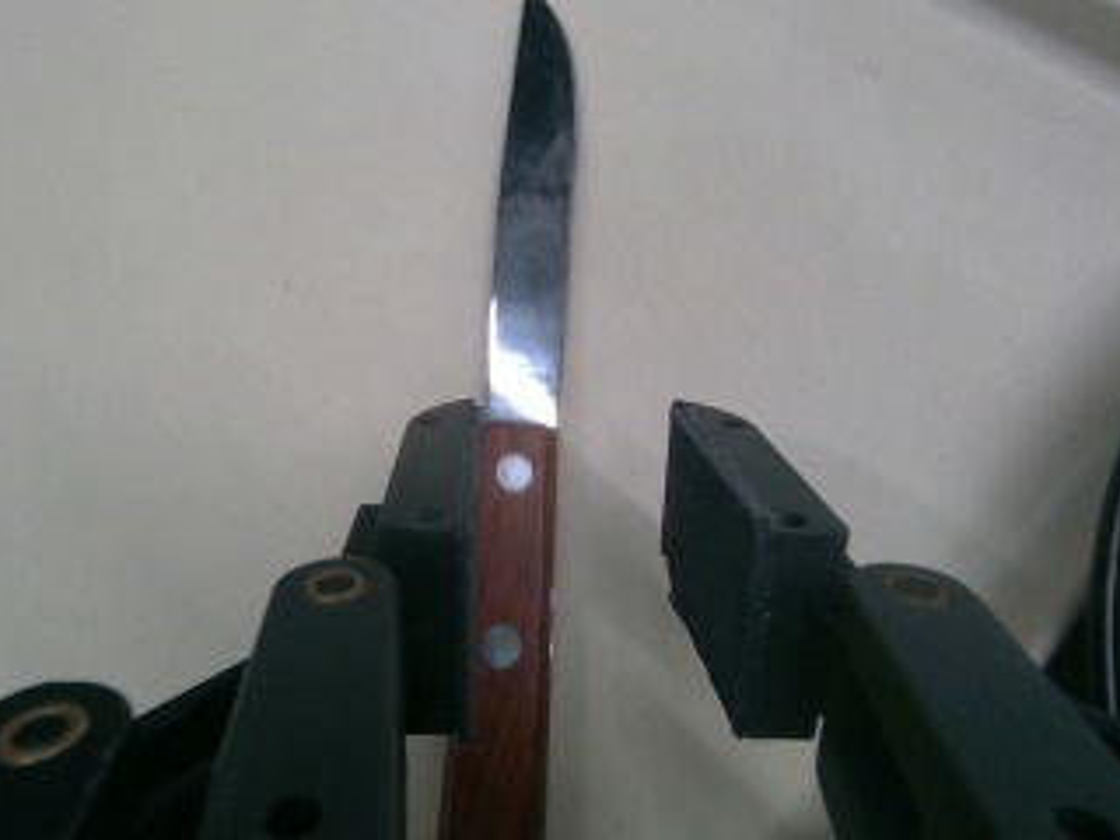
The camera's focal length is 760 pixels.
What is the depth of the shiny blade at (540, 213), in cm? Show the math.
Physical size ≈ 1.4 cm
Edges: (497, 210), (567, 215)
Size in pixels = √((567 − 497)² + (215 − 210)²) = 70 px
Distance from the camera = focal length × physical size ÷ size in pixels = 760 × 1.4 ÷ 70 = 15.2 cm
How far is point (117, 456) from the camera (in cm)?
14.8
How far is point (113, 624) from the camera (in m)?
0.14
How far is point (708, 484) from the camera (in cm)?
8.5
